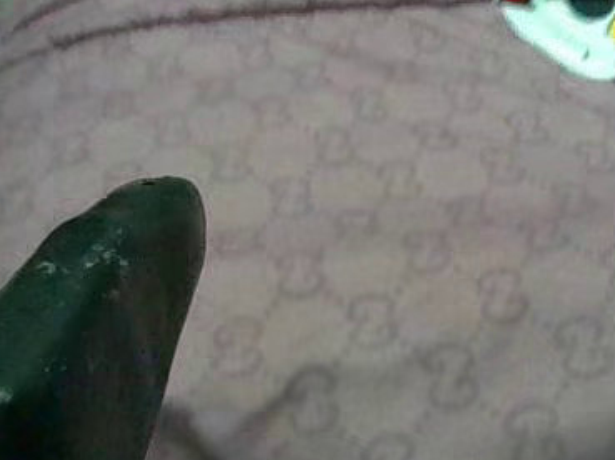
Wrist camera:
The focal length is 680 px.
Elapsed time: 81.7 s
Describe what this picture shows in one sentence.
A dark, rounded finger-like tip reaches in from the lower left over a pale pinkish-grey cloth with a repeating interlocking-letter pattern, with part of a pale mint-coloured item at the top right.
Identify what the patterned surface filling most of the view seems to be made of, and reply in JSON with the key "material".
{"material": "fabric"}
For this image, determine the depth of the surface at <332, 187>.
21.1 centimetres.
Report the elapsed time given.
81.7 seconds
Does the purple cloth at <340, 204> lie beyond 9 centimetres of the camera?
Yes.
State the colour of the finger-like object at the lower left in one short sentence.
It is a very dark green, almost black.
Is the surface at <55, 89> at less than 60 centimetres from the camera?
Yes.
